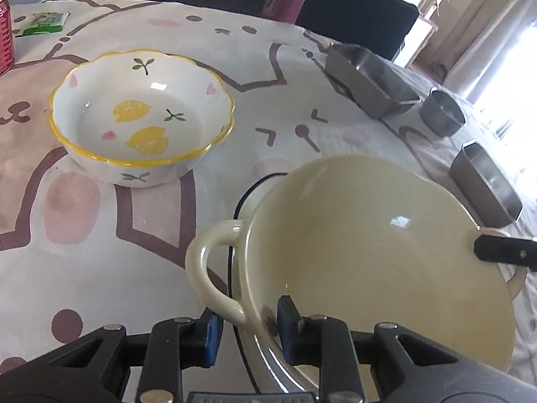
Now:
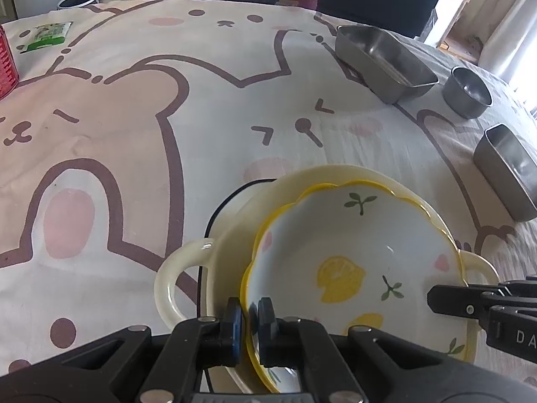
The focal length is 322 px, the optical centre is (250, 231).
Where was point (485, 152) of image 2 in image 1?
[462, 166]
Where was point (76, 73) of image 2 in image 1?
[76, 61]
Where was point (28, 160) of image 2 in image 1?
[25, 141]
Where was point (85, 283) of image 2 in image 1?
[92, 271]
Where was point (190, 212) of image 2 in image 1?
[202, 204]
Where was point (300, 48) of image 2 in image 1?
[292, 61]
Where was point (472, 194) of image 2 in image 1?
hidden
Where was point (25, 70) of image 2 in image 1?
[20, 53]
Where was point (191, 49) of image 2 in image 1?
[191, 51]
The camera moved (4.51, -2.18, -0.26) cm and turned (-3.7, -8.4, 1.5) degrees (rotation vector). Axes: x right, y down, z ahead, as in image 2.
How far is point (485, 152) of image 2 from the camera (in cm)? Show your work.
In image 1: (462, 166)
Lens distortion: too large to triangulate
Depth by eye ≈ 32.4 cm
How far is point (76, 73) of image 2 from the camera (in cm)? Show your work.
In image 1: (76, 61)
Lens distortion: too large to triangulate
Depth by eye ≈ 30.3 cm
